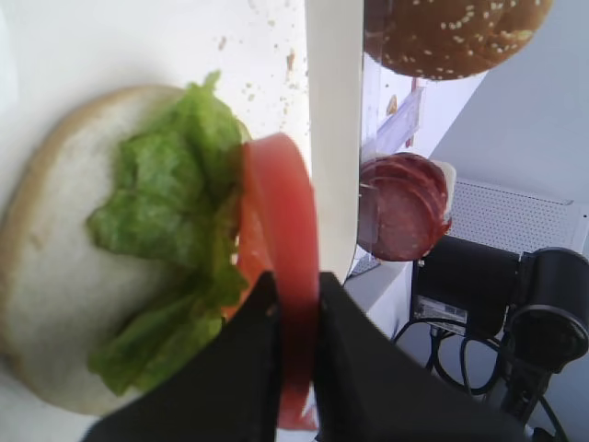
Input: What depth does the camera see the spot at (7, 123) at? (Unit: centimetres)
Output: 9.7
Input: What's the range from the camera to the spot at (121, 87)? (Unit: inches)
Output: 4.7
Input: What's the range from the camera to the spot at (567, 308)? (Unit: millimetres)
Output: 383
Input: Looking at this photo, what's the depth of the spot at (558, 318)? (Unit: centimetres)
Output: 38.1
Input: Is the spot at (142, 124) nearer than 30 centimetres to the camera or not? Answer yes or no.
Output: yes
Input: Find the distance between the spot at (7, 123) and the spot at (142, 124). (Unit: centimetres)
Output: 2.8
